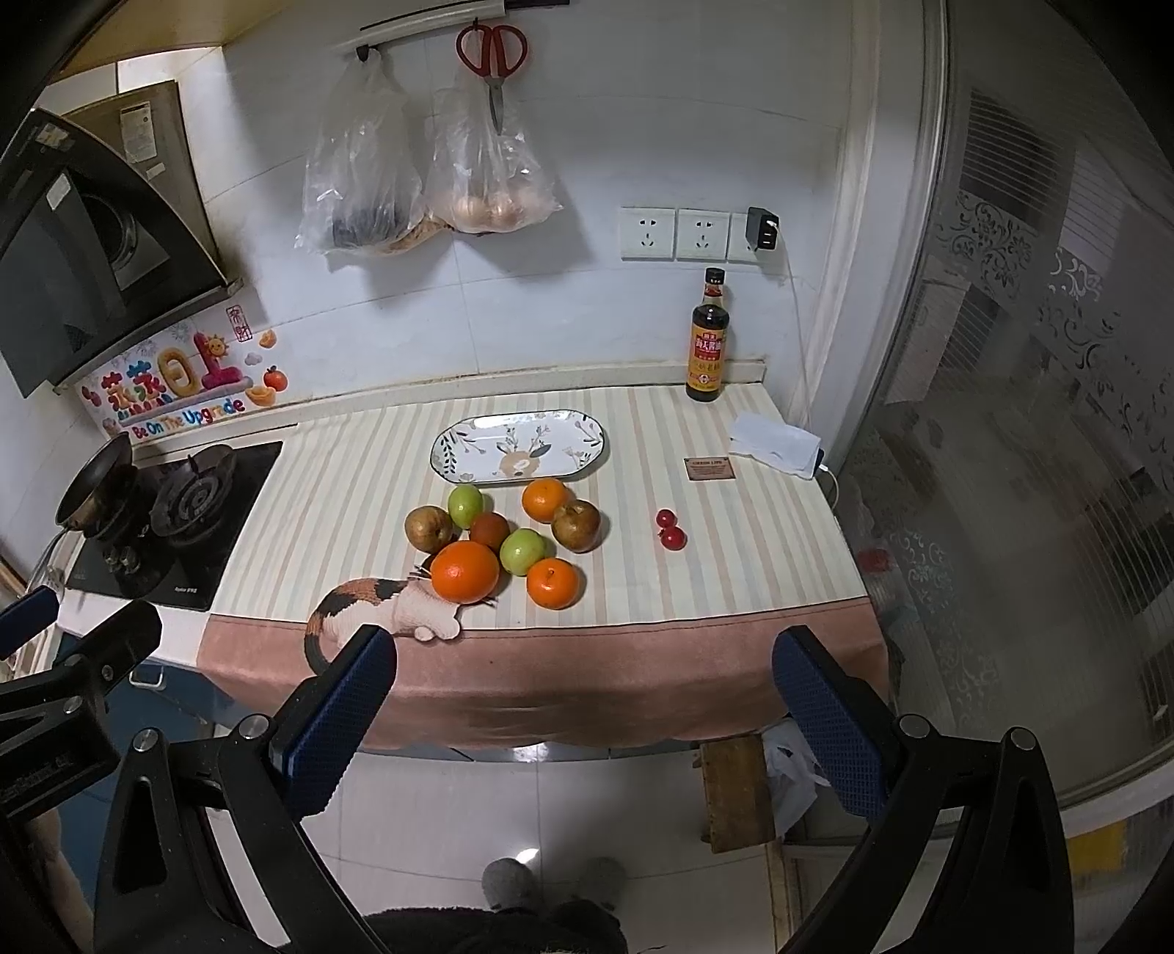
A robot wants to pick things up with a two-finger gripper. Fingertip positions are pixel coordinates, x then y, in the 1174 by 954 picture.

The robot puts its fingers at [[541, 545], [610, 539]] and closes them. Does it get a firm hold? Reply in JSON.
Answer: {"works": false, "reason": "blocked"}

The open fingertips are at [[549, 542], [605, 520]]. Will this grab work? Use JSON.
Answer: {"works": true}

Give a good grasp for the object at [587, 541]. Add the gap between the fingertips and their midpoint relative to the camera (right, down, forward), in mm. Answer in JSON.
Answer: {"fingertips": [[545, 534], [607, 528]], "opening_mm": 80, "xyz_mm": [-10, 41, 593]}

